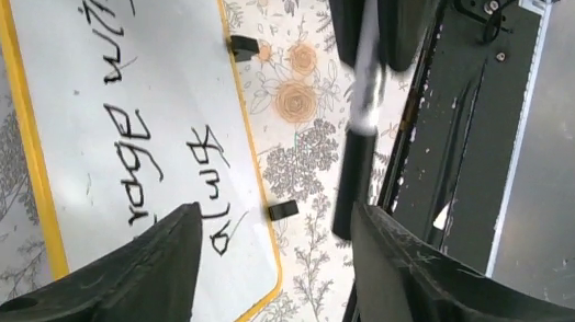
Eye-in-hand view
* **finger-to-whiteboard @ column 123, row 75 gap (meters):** 0.167
